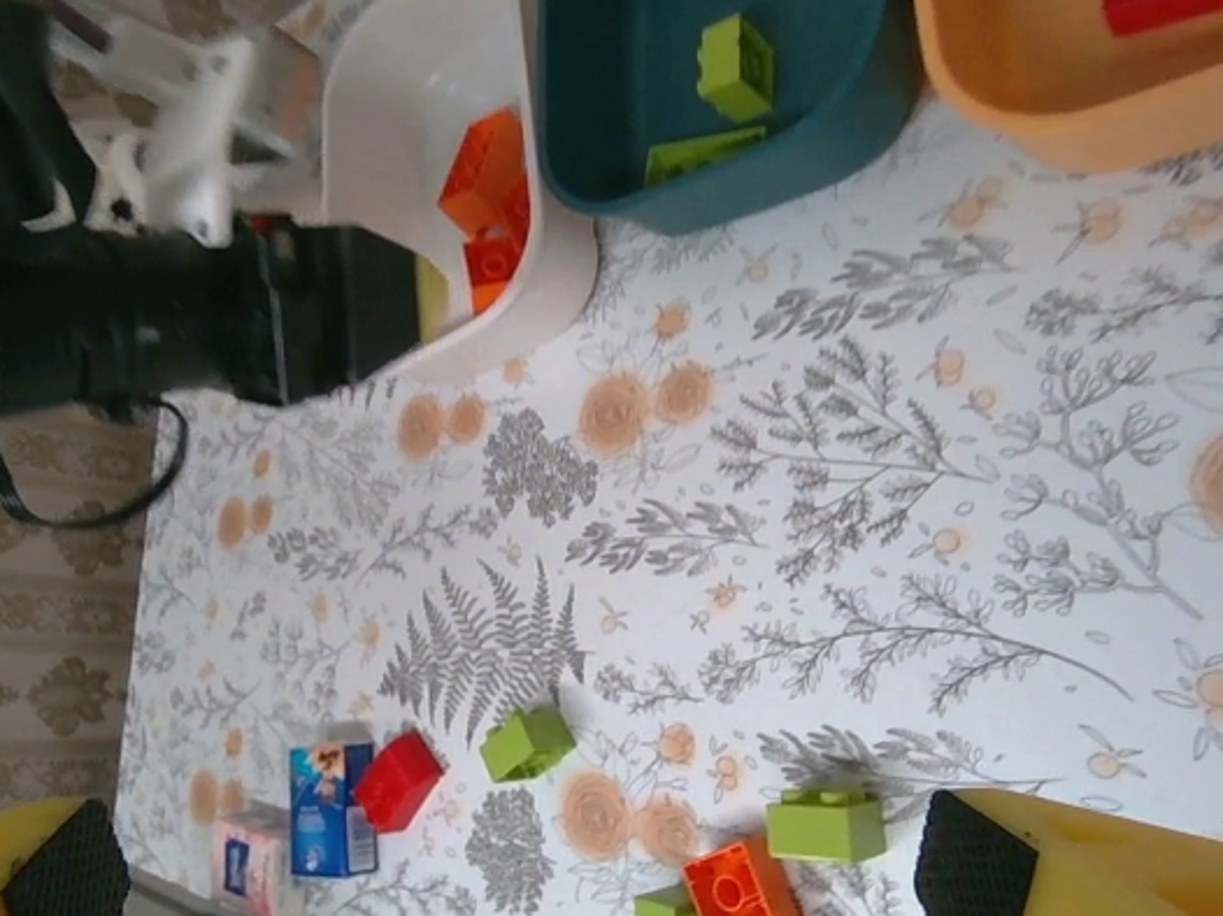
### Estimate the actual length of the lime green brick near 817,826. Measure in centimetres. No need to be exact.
Estimated 4 centimeters.

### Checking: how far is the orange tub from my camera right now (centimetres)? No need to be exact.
The depth is 34 centimeters.

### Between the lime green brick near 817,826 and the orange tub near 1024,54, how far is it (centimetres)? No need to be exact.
~30 centimeters

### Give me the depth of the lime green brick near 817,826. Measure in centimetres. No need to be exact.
It's roughly 32 centimeters from the lens.

